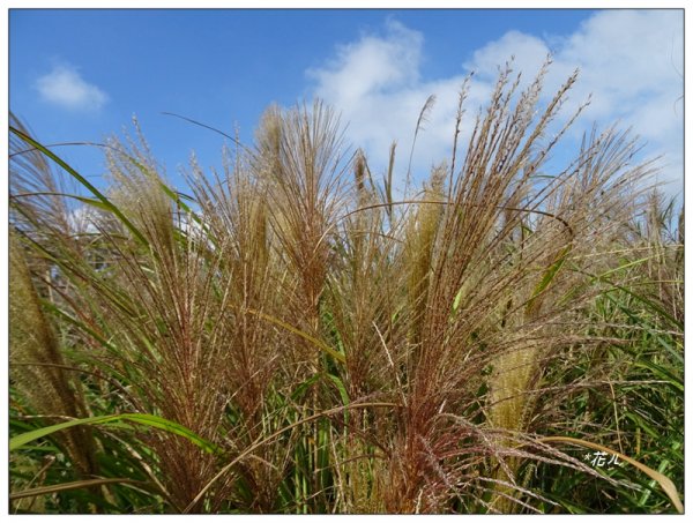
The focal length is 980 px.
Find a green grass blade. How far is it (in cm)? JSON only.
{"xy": [113, 418], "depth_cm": 136.6}
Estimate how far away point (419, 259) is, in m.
1.64
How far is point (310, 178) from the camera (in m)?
1.99
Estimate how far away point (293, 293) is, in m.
1.84
